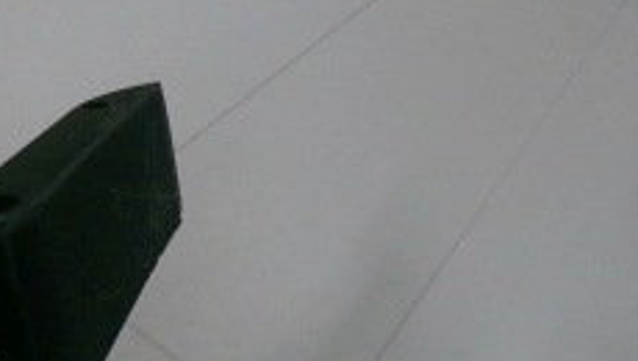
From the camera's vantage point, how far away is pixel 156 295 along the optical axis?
169 millimetres

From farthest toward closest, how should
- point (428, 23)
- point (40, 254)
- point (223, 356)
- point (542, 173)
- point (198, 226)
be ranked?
point (428, 23) → point (542, 173) → point (198, 226) → point (223, 356) → point (40, 254)

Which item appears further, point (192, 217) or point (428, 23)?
point (428, 23)

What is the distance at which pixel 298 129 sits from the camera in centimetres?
21.2

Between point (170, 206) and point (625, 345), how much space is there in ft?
0.456

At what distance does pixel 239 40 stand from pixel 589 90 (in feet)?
0.471

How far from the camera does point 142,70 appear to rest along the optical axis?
0.224 metres

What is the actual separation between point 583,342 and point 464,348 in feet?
0.119

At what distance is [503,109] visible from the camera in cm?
22.6

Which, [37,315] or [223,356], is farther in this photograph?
[223,356]

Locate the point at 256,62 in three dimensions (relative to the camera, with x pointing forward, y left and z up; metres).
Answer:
(0.232, 0.023, 0.045)

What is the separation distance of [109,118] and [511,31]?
0.214 m

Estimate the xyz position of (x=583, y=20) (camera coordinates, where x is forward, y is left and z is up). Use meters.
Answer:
(0.269, -0.125, 0.075)

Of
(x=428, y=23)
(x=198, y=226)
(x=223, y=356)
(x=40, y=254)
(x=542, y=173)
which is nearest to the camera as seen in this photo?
(x=40, y=254)

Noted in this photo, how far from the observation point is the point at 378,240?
0.185 meters

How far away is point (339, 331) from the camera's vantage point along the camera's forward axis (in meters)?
0.165

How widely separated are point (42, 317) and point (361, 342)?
106 millimetres

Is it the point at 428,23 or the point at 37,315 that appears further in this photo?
the point at 428,23

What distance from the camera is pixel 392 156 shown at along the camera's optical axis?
0.678 ft

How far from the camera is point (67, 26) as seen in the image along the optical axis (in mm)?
236

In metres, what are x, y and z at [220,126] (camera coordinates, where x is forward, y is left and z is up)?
(0.210, 0.033, 0.018)

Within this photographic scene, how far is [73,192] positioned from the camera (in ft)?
0.246

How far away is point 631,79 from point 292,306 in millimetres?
178
